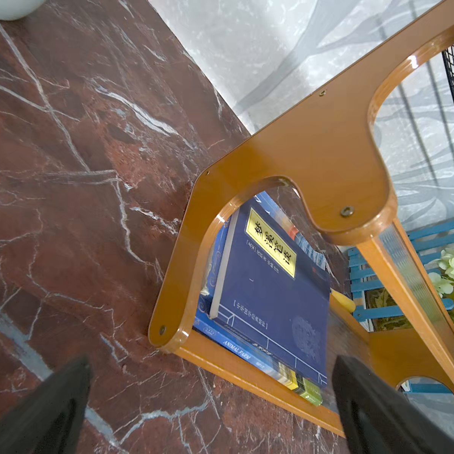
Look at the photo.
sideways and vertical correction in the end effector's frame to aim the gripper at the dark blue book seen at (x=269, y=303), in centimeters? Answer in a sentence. The sideways and vertical offset from the gripper's axis to the dark blue book seen at (x=269, y=303) is 5.7 centimetres to the right and 8.7 centimetres down.
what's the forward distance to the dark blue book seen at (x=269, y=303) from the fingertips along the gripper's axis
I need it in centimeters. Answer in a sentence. Measured along the approach axis, the fingertips are short of the dark blue book seen at (x=269, y=303) by 12.6 centimetres.
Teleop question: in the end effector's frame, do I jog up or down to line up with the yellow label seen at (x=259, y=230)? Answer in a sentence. For pointing at the yellow label seen at (x=259, y=230), the required vertical shift in the end effector's frame is down.
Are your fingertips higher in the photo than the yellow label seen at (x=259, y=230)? No.
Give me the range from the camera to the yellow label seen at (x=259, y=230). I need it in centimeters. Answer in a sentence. Along the camera's viewing axis, the yellow label seen at (x=259, y=230) is 26.8 centimetres out.
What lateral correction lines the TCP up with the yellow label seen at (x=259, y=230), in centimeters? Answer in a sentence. With respect to the gripper tips, the lateral displacement of the yellow label seen at (x=259, y=230) is 5.1 centimetres to the right.
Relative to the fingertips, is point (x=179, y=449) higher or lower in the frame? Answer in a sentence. In the frame, point (x=179, y=449) appears lower than the fingertips.
